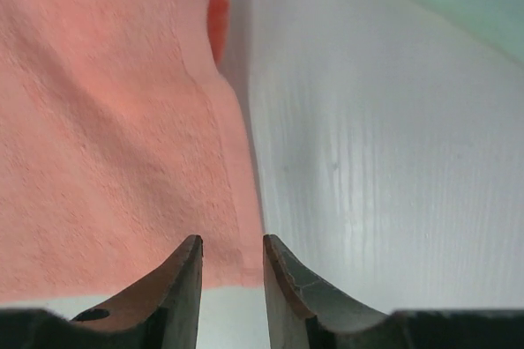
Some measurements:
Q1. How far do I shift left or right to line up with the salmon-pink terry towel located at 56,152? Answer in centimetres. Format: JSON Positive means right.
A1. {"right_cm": -10.5}

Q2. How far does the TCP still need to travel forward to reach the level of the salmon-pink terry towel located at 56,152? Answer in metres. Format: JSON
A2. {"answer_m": 0.083}

